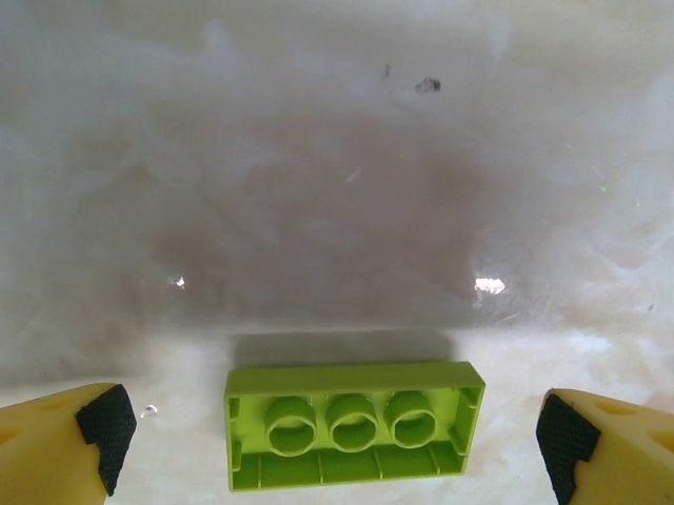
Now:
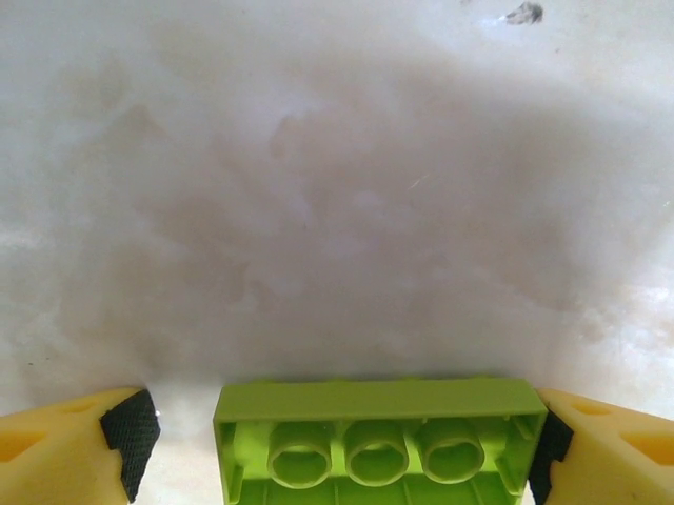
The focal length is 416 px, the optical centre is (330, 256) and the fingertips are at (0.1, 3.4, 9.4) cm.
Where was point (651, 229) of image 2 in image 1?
[539, 237]
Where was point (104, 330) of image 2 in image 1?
[109, 341]
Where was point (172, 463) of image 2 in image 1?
[168, 453]
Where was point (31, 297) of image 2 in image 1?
[47, 315]
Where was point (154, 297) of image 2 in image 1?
[152, 310]
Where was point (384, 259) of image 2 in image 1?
[338, 270]
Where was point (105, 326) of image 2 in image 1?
[110, 337]
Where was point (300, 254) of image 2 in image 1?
[271, 269]
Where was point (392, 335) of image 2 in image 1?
[348, 330]
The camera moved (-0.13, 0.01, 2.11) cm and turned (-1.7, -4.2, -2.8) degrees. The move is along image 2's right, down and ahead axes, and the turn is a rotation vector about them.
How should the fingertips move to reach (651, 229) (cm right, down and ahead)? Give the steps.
In image 1: (539, 237)
Lens distortion: small
With the camera's turn undone = (539, 237) rotated by (1.7, 4.2, 2.8) degrees = (580, 235)
Disparity in x = 580 − 651 = -71 px
Pixels from centre = 580 − 330 = 250 px
Depth = (focal length × move right − pixels from centre × move ahead) ÷ disparity = (416 × (-0.13) − 250 × 2.11) ÷ (-71) = (-54.08 − 527.5) ÷ (-71) = -581.58 ÷ (-71) = 8.2 cm
Right of the camera = (x − centre x) × depth ÷ focal length = (651 − 330) × 8.2 ÷ 416 = 6.3 cm
Down from the camera = (y − centre y) × depth ÷ focal length = (229 − 256) × 8.2 ÷ 416 = -0.5 cm
Offset = (right, down, depth) − fingertips = (6.3, -0.5, 8.2) − (0.1, 3.4, 9.4) = (6.2, -3.9, -1.2) cm
Between the fingers? no
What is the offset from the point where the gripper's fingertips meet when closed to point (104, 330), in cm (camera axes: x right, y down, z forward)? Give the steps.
In image 1: (109, 341)
Lens distortion: small
With the camera's turn undone = (109, 341) rotated by (1.7, 4.2, 2.8) degrees = (144, 316)
Disparity in x = 144 − 104 = 40 px
Pixels from centre = 144 − 330 = -186 px
Depth = (focal length × move right − pixels from centre × move ahead) ÷ disparity = (416 × (-0.13) − (-186) × 2.11) ÷ 40 = (-54.08 − (-392.46)) ÷ 40 = 338.38 ÷ 40 = 8.5 cm
Right of the camera = (x − centre x) × depth ÷ focal length = (104 − 330) × 8.5 ÷ 416 = -4.6 cm
Down from the camera = (y − centre y) × depth ÷ focal length = (330 − 256) × 8.5 ÷ 416 = 1.5 cm
Offset = (right, down, depth) − fingertips = (-4.6, 1.5, 8.5) − (0.1, 3.4, 9.4) = (-4.7, -1.9, -0.9) cm
Between the fingers? no
